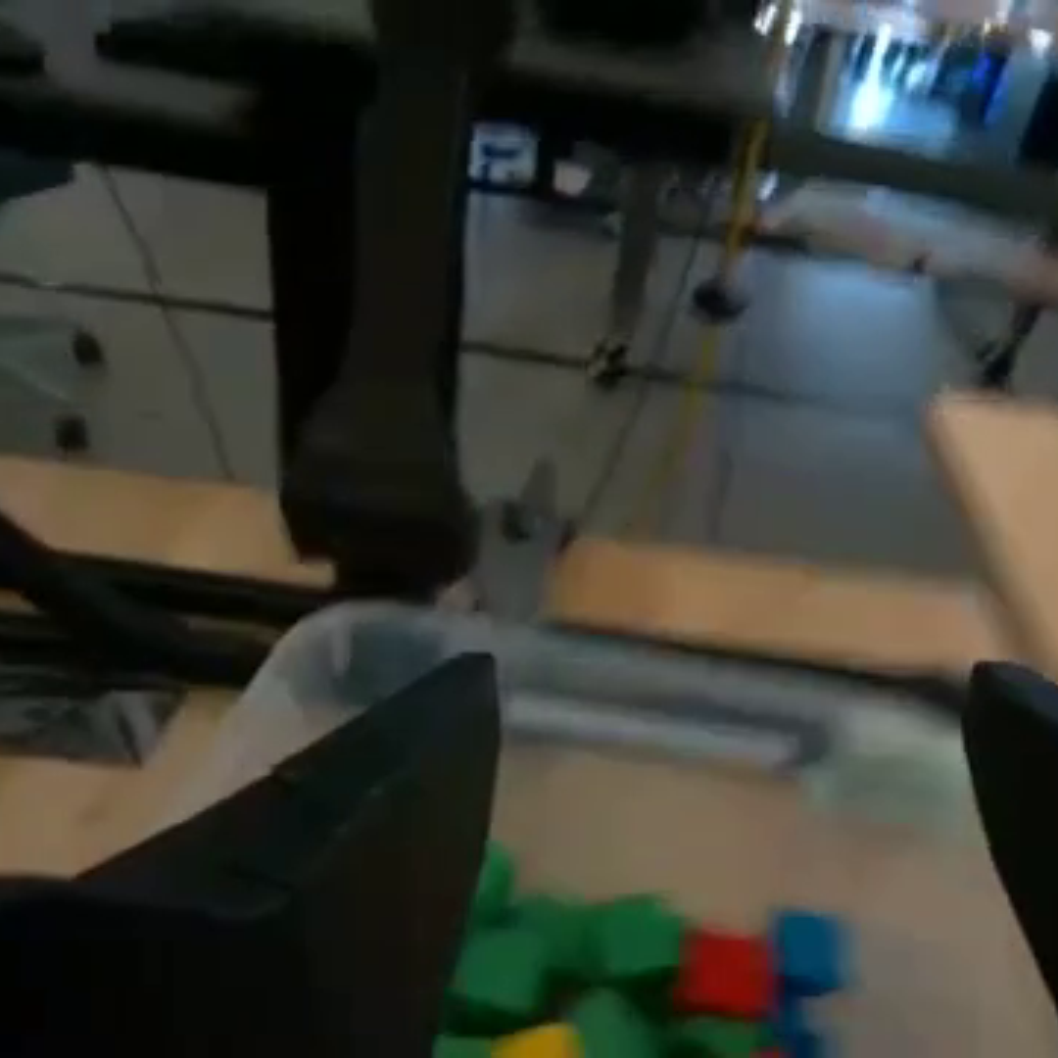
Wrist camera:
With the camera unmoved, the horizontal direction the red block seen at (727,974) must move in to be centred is left.
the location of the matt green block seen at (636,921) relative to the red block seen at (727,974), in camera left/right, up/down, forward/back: 3.5 centimeters to the left, 1.6 centimeters up and 1.0 centimeters forward
